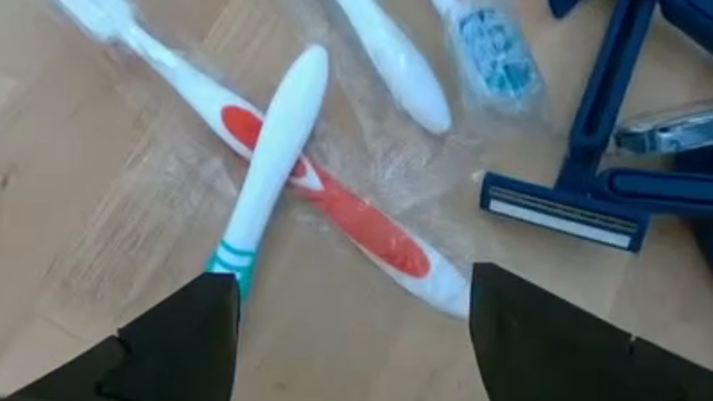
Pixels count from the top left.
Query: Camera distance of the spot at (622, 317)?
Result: I'd estimate 6.3 in.
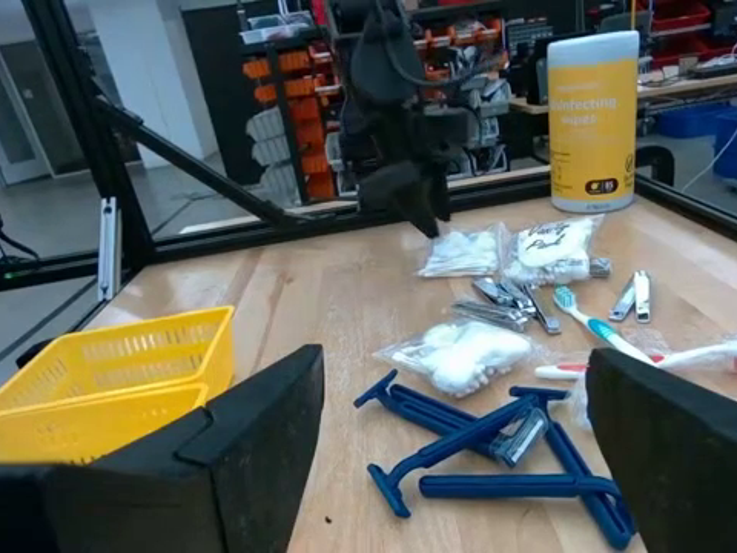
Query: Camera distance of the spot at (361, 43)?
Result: I'd estimate 17.5 in.
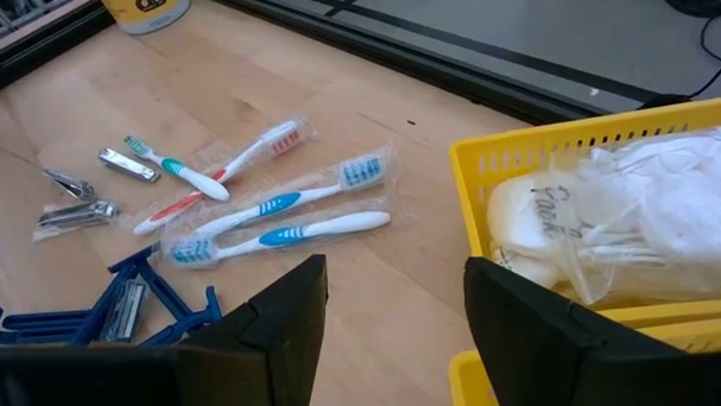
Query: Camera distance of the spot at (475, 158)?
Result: I'd estimate 9.0 in.
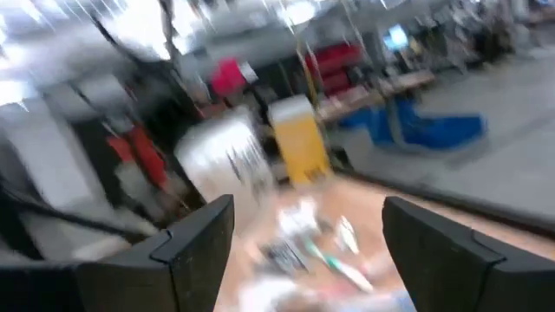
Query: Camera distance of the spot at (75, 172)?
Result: I'd estimate 167.4 in.
